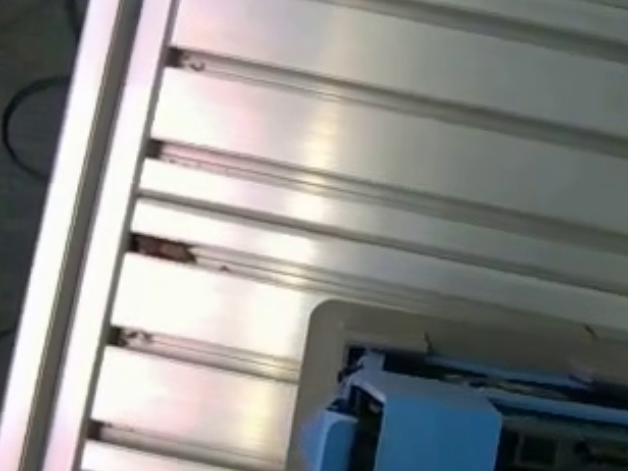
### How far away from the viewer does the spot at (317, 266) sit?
342 mm

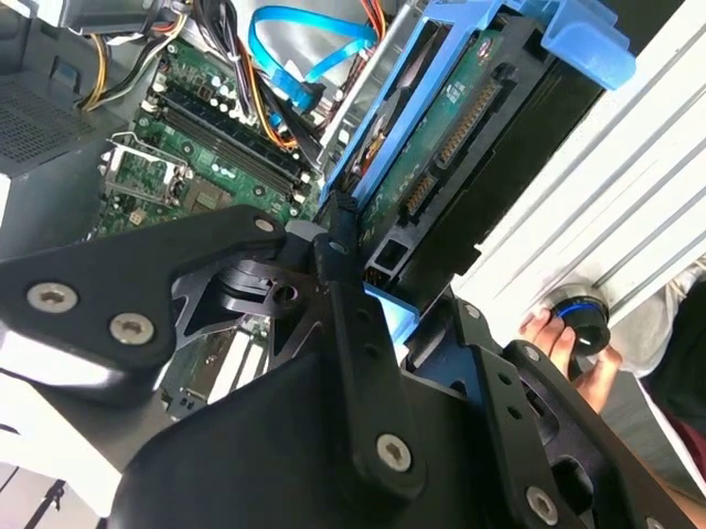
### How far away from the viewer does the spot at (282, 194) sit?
415 mm

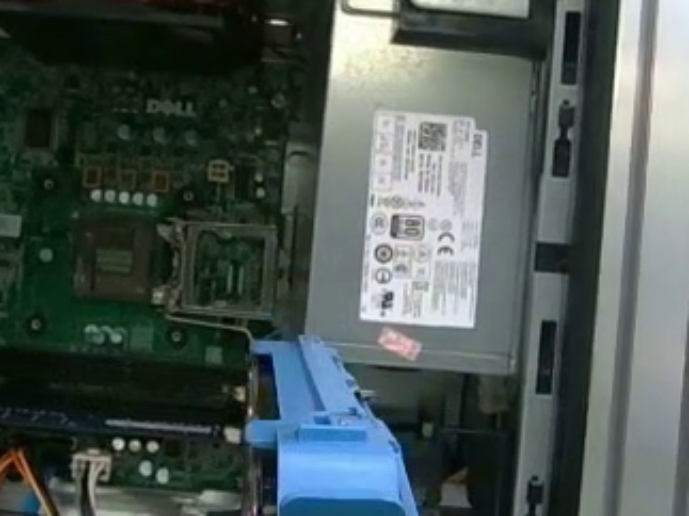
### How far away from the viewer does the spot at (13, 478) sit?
412 mm

